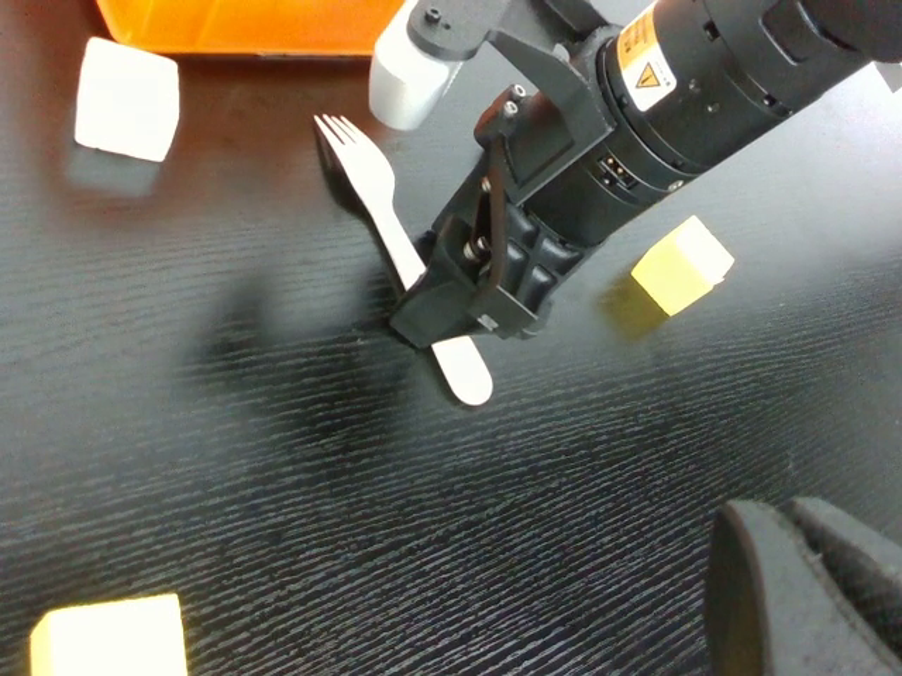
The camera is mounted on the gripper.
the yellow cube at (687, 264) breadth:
4.8cm
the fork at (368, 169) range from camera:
43.2cm
